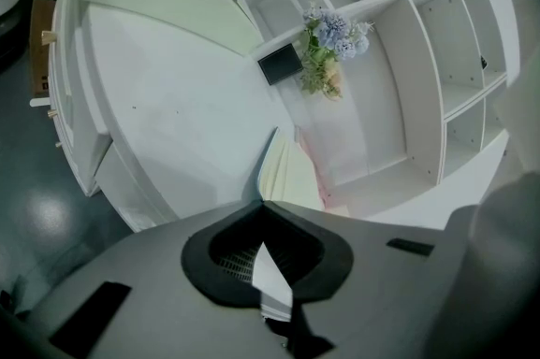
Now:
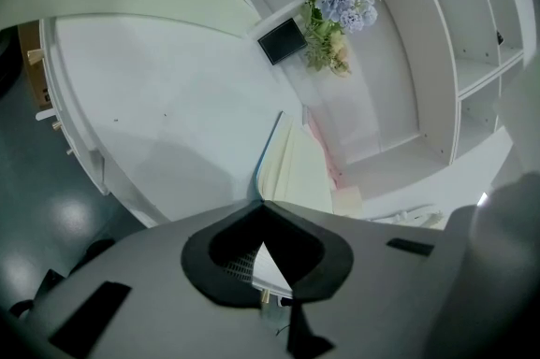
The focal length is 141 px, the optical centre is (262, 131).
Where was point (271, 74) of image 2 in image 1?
[268, 93]
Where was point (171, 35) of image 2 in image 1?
[185, 45]
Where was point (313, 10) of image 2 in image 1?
[311, 38]
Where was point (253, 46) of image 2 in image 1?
[253, 65]
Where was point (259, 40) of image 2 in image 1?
[259, 61]
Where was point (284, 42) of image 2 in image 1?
[281, 65]
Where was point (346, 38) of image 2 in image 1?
[339, 65]
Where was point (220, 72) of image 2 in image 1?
[224, 84]
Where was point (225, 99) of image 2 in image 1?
[226, 109]
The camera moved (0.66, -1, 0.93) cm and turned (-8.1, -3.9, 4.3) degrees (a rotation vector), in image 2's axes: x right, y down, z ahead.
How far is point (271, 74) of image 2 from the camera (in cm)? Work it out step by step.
Same point in image 1: (268, 93)
Lens distortion: small
With the camera's turn undone = (268, 93) rotated by (8.1, 3.9, -4.3) degrees = (274, 70)
Disparity in y = 70 − 74 = -4 px, too small to triangulate
Depth by eye ≈ 34.0 cm
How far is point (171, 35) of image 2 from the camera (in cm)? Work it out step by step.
Same point in image 1: (185, 45)
Lens distortion: too large to triangulate
Depth by eye ≈ 10.2 cm
